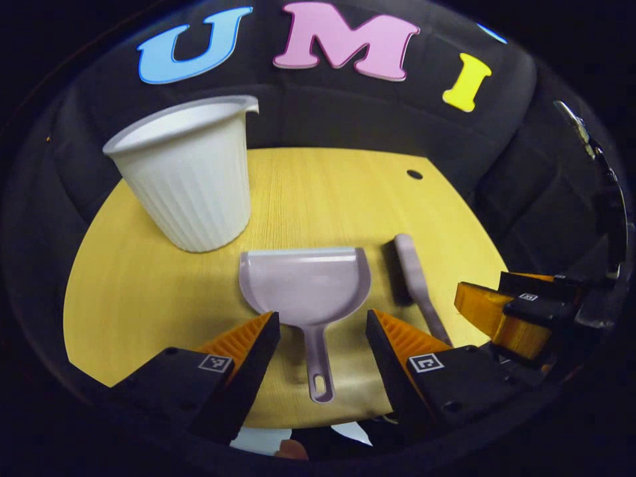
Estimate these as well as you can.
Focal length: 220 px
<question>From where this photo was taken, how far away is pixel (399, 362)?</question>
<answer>80 mm</answer>
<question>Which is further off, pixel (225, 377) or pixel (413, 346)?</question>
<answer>pixel (413, 346)</answer>
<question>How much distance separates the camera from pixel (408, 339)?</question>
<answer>100 mm</answer>
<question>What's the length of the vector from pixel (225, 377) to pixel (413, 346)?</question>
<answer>94 mm</answer>
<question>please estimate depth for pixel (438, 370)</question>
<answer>61 mm</answer>
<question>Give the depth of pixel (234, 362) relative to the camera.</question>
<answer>79 mm</answer>
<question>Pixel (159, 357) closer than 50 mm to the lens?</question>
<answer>no</answer>
